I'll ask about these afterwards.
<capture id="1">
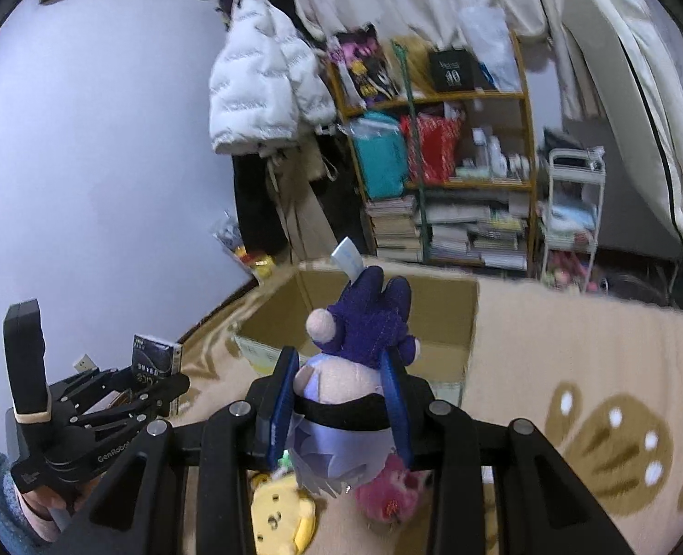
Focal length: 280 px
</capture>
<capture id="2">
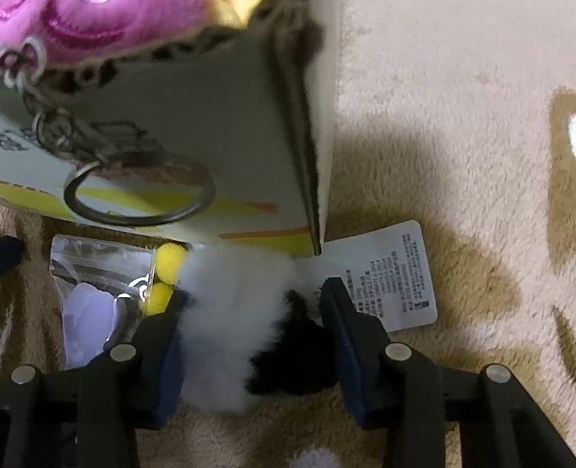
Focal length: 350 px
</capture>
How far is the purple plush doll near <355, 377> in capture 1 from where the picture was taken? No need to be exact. 110 millimeters
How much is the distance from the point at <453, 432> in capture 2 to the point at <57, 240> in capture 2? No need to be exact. 185 millimeters
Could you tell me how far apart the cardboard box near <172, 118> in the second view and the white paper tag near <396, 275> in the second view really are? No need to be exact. 110 millimeters
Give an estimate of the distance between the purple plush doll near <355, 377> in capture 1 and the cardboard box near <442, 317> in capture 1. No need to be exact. 250 millimeters
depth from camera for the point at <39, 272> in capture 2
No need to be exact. 147 millimeters
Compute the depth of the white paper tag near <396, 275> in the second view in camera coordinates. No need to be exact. 127 millimeters
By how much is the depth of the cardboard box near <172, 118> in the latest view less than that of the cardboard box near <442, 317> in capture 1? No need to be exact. 294 millimeters
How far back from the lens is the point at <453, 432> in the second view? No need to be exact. 108 millimeters
